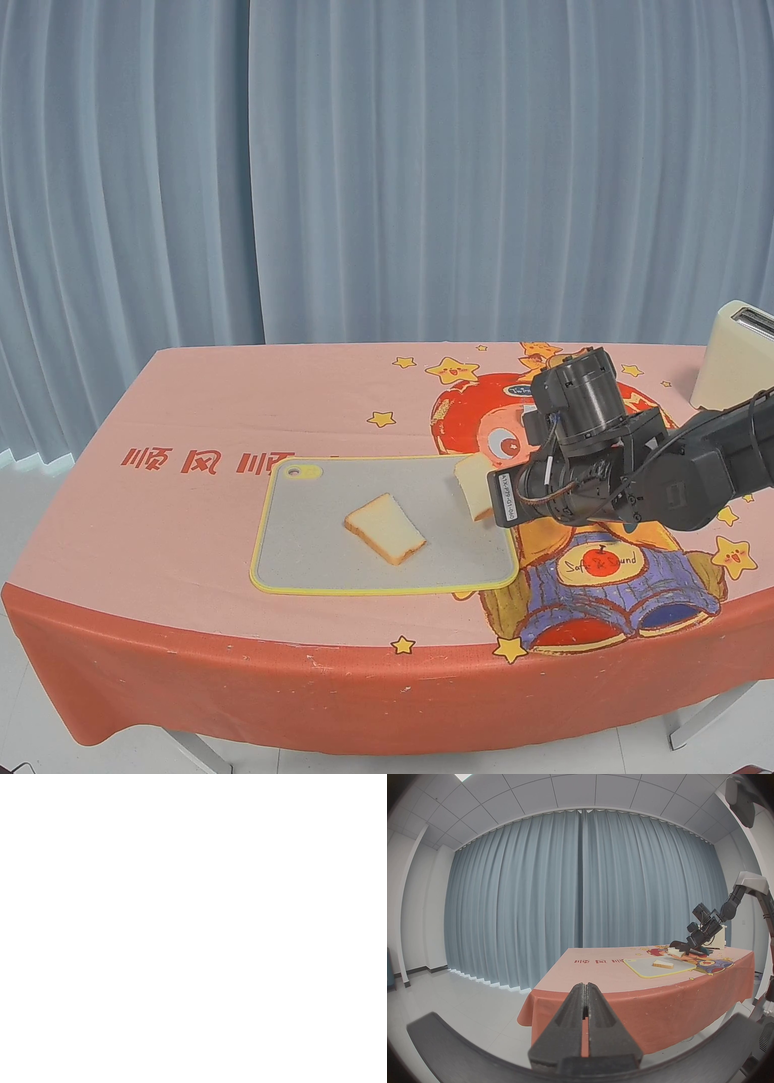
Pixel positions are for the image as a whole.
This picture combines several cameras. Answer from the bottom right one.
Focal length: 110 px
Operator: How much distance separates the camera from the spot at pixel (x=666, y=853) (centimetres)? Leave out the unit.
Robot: 120.9
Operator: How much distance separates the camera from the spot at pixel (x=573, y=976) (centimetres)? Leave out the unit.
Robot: 33.0
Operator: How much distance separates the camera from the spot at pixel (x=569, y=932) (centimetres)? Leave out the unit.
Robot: 128.6
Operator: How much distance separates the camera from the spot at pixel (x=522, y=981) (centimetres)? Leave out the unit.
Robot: 134.2
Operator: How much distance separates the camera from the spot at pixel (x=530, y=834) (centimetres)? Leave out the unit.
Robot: 132.3
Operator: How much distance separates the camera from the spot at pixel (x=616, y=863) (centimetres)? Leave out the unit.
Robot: 126.2
